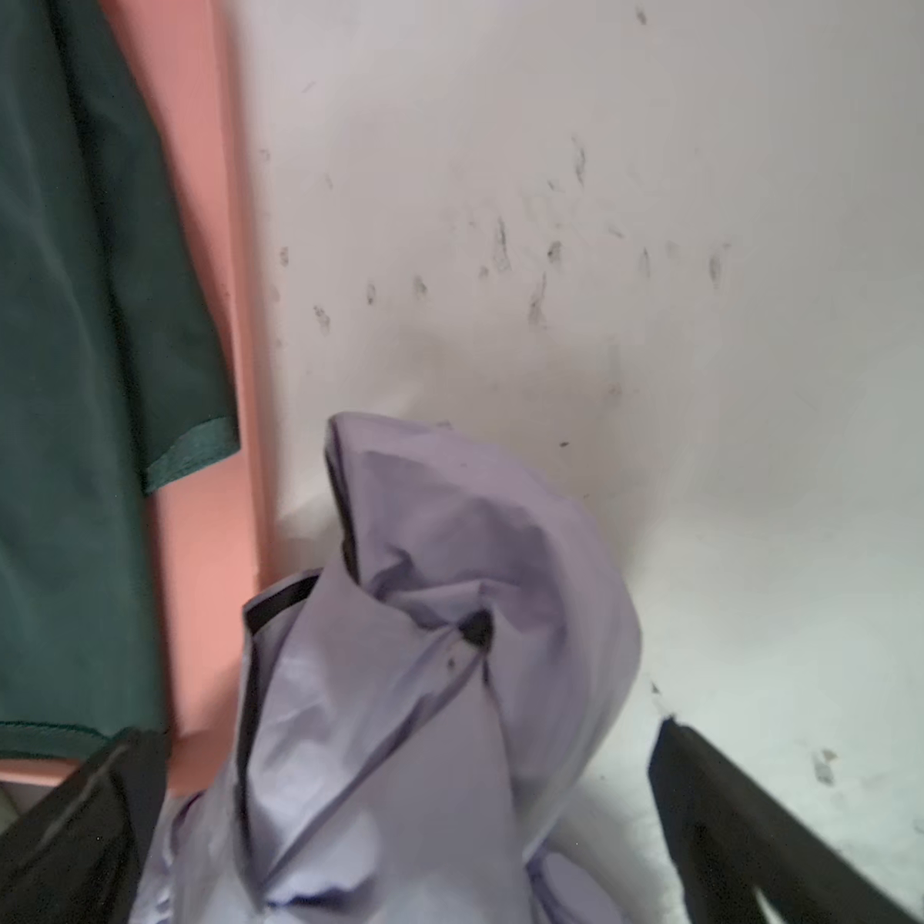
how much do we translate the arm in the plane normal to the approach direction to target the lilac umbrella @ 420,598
right: 0.3 cm; up: 2.3 cm
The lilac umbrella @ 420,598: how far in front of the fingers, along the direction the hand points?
approximately 1.3 cm
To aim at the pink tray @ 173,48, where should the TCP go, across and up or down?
left: 8.0 cm; up: 12.6 cm
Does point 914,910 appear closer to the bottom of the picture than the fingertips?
yes
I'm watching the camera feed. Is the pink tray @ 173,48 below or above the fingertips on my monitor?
above
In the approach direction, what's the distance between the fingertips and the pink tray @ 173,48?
approximately 15.5 cm
